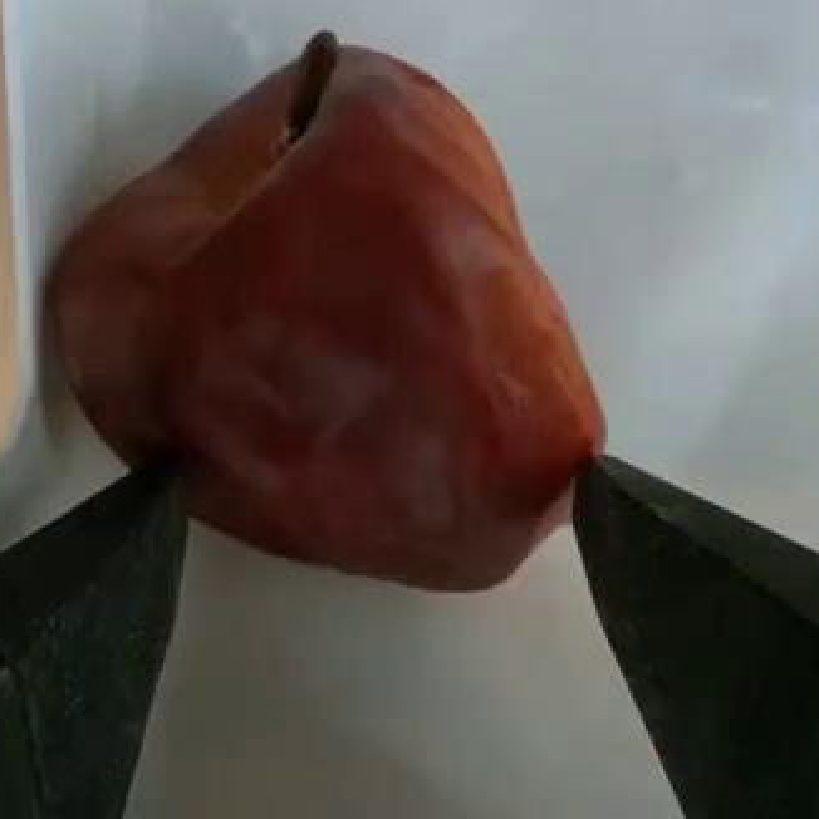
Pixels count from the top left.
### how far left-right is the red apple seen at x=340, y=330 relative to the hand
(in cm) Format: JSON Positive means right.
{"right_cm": -0.8}

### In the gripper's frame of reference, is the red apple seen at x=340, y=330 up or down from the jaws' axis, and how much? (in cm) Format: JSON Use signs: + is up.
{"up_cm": 2.3}

